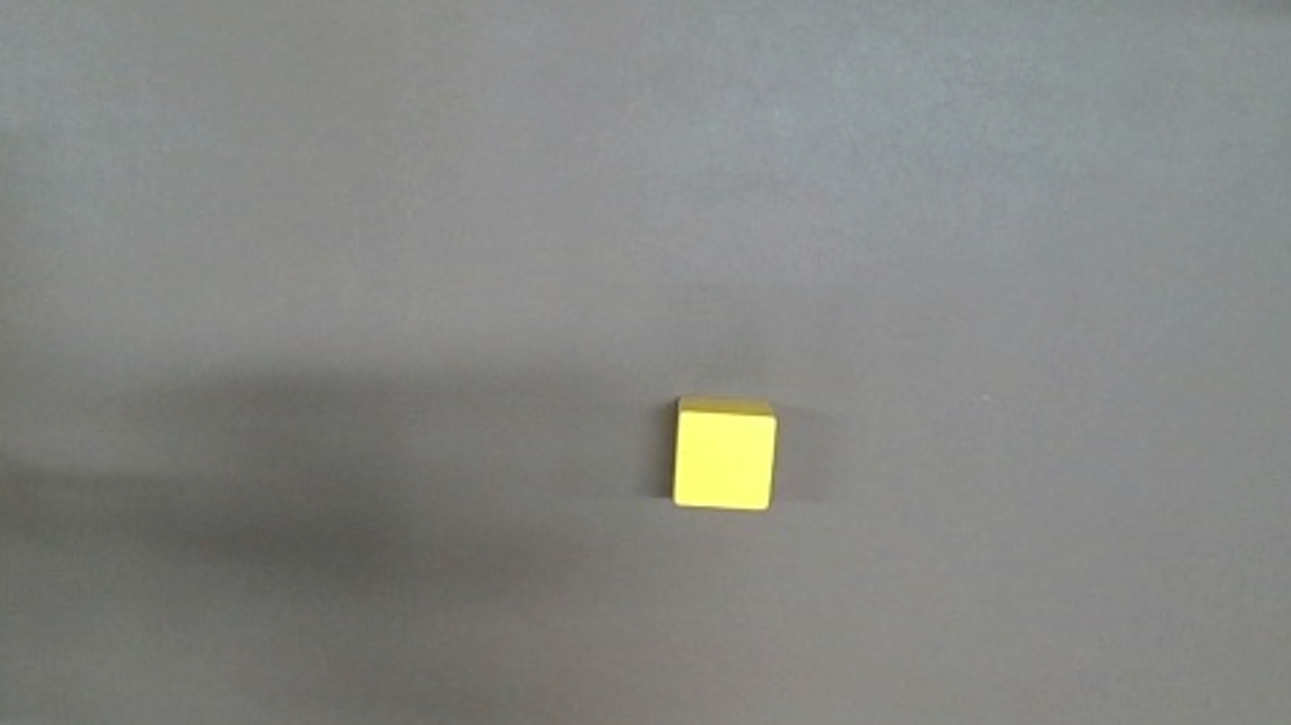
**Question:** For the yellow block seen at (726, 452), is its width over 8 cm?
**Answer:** No.

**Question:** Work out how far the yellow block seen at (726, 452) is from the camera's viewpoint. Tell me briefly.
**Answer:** The range from the camera to the yellow block seen at (726, 452) is 21.2 in.

